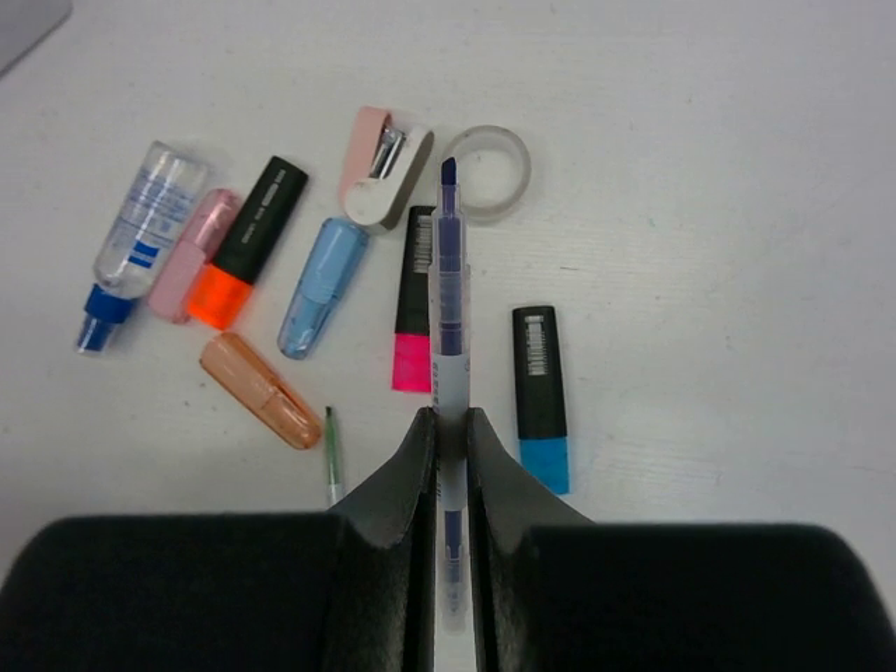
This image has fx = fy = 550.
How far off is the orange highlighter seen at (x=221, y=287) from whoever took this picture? Close to 316 mm.
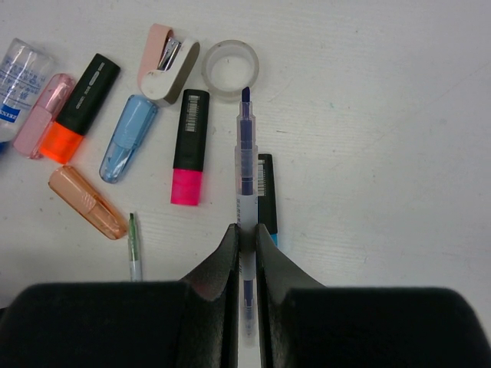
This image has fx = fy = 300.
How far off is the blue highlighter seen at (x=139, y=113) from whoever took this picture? Close to 268 mm.
